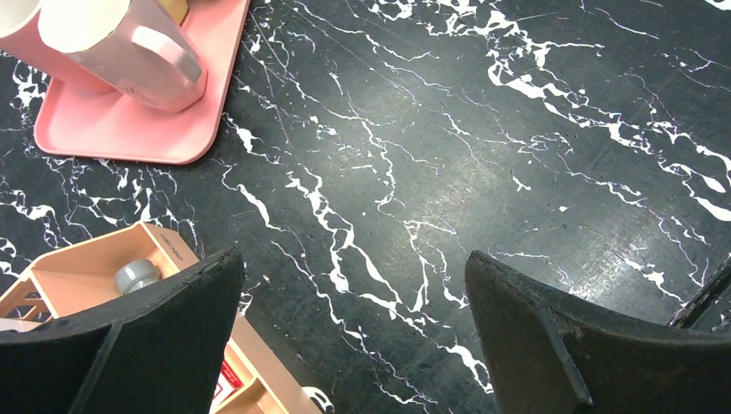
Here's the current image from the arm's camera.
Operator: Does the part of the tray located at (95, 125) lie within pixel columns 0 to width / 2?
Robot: yes
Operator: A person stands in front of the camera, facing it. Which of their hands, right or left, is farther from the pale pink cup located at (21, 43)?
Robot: left
